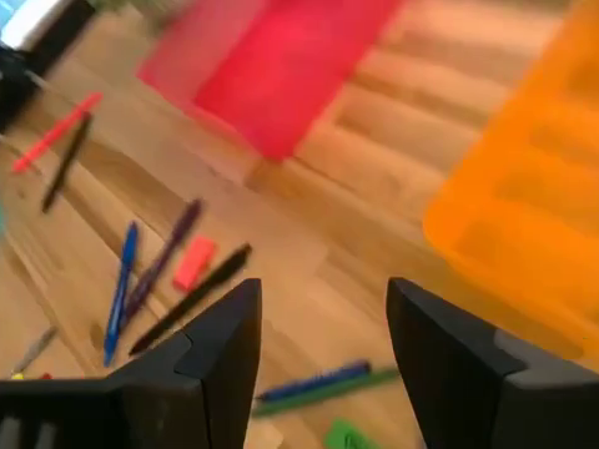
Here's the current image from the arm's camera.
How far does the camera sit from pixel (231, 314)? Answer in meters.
0.082 meters
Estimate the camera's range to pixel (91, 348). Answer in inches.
14.7 inches
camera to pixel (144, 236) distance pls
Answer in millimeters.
403 millimeters
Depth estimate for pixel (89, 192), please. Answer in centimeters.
46.3 centimeters
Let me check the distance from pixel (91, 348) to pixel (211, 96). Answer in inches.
11.2 inches
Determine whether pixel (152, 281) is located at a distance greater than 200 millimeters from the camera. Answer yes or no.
yes
